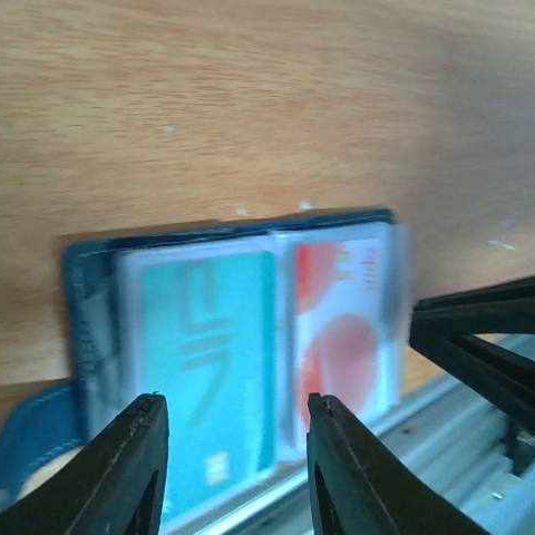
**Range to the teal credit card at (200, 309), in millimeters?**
Approximately 141 mm

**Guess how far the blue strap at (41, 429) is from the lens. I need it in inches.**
Approximately 4.9 in

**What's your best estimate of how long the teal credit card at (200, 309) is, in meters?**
Approximately 0.092 m

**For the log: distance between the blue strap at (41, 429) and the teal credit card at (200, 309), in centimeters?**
Approximately 5.7 cm

